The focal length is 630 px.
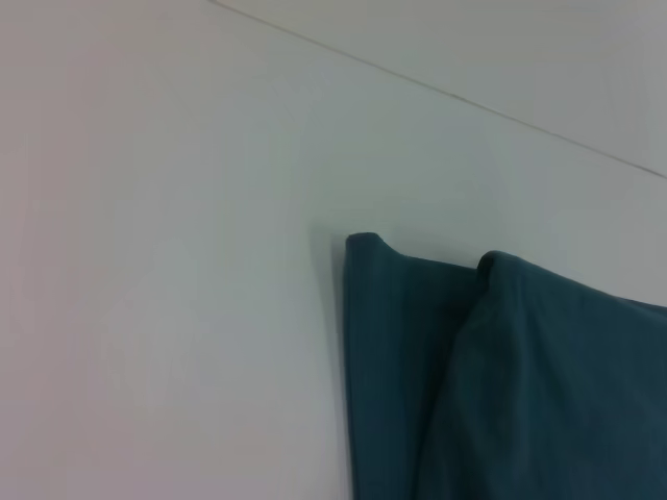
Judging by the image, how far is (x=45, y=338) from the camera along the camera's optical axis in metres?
0.193

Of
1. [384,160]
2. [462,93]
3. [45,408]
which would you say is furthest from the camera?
[462,93]

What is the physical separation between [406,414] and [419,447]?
1.2cm

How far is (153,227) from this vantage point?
0.229 m

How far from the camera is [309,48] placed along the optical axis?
0.322 meters

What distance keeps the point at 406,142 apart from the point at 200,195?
119 mm

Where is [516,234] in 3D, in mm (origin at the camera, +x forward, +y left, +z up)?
(318, -95, 10)

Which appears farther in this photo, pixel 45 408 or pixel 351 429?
pixel 351 429

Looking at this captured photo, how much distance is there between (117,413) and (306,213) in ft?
0.368

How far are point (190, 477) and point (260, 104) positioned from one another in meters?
0.165

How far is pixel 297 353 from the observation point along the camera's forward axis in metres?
0.228

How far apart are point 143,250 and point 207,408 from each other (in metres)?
0.060

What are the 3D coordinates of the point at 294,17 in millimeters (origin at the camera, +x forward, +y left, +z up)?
(329, 16, 123)

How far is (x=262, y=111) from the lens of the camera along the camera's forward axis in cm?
28.4

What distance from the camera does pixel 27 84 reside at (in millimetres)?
236

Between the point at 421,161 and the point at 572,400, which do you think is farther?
the point at 421,161

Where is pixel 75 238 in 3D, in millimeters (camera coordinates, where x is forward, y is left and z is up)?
(213, 84, 5)

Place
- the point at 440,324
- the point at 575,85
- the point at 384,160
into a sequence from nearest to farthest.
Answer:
the point at 440,324, the point at 384,160, the point at 575,85

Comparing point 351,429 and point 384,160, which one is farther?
point 384,160

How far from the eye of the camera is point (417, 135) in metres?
0.324

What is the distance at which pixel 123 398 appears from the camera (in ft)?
0.635

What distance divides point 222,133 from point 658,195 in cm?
28.5

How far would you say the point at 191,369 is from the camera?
0.207 meters
